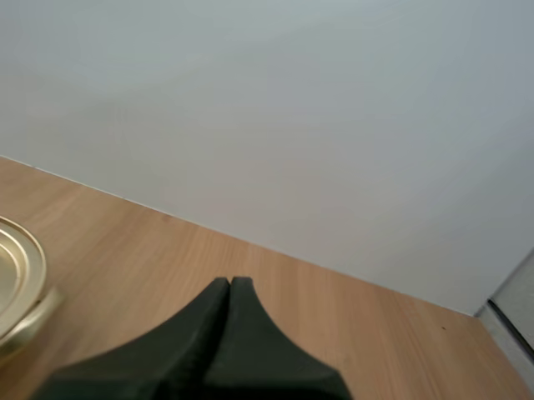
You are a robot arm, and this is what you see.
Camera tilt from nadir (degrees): 64°
